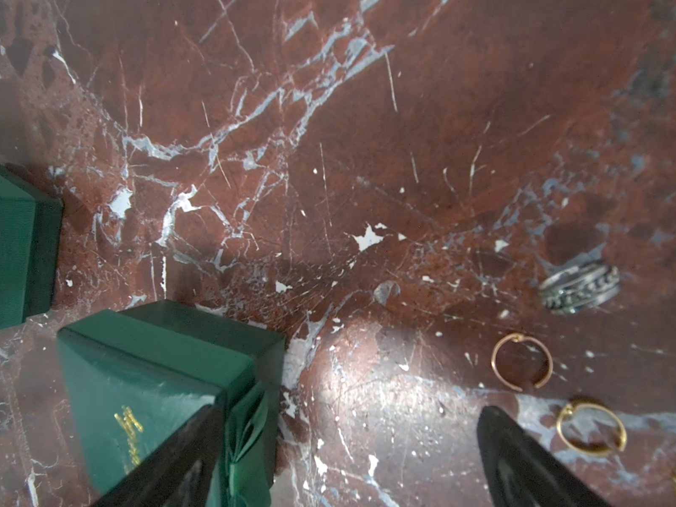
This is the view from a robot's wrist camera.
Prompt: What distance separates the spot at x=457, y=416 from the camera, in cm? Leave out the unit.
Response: 11.9

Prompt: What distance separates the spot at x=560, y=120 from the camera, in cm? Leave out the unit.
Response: 9.7

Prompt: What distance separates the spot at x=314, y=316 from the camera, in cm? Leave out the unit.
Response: 13.9

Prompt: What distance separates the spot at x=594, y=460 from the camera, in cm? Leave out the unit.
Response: 10.2

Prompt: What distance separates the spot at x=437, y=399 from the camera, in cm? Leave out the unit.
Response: 12.1

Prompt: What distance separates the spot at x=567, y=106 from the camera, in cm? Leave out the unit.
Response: 9.6

